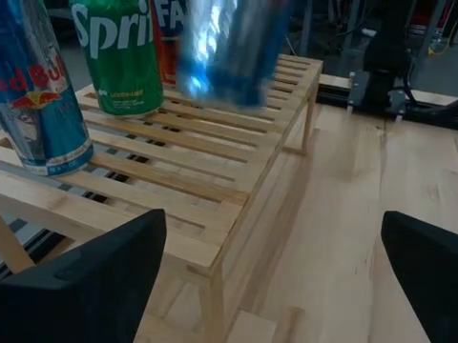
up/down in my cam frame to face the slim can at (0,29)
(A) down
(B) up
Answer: (B) up
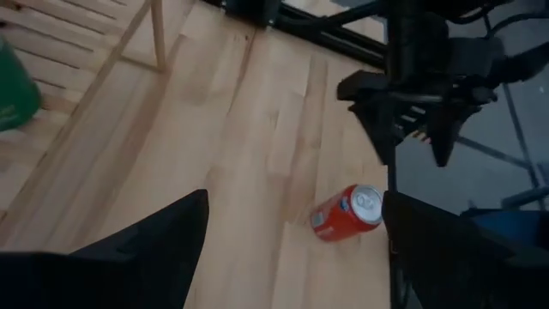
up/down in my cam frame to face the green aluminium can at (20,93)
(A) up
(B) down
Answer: (A) up
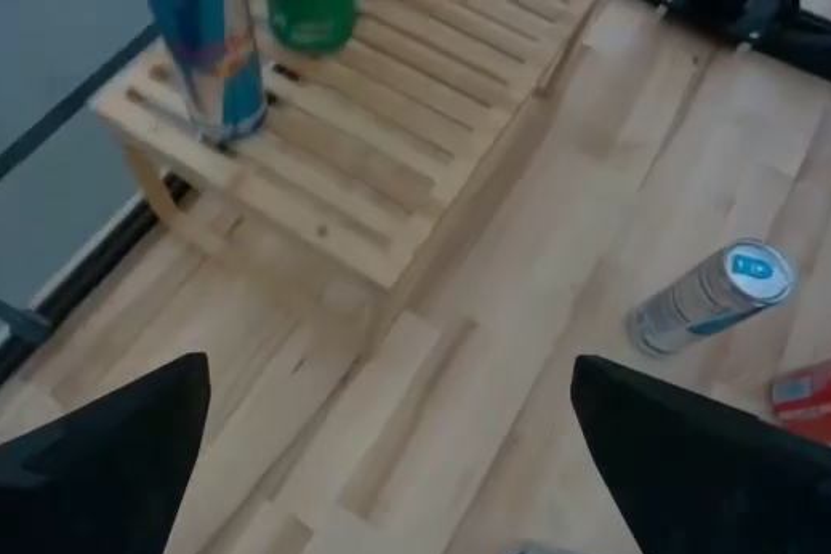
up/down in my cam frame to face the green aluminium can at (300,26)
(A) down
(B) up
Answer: (B) up
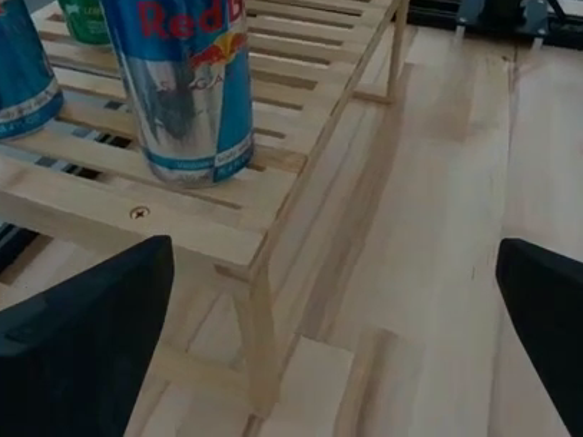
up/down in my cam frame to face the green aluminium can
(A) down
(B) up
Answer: (B) up
